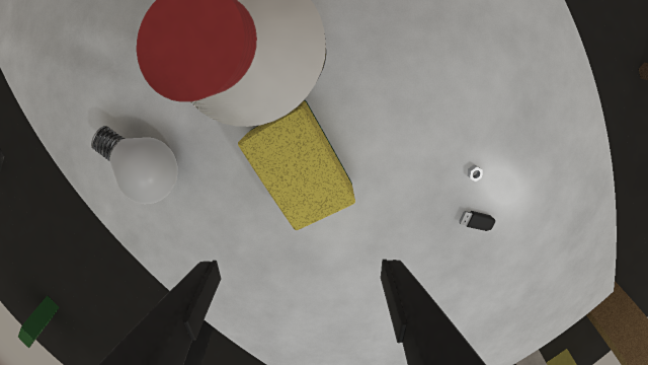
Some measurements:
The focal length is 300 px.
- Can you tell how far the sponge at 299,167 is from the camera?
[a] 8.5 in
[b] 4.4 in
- [a]
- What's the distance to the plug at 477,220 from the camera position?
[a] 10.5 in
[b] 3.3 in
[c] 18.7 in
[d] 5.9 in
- [a]
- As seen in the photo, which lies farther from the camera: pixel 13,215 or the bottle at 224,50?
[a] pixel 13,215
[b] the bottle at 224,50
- [a]
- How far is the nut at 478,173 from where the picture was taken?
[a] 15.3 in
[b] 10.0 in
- [b]
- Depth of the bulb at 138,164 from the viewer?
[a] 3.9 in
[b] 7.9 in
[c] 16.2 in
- [b]
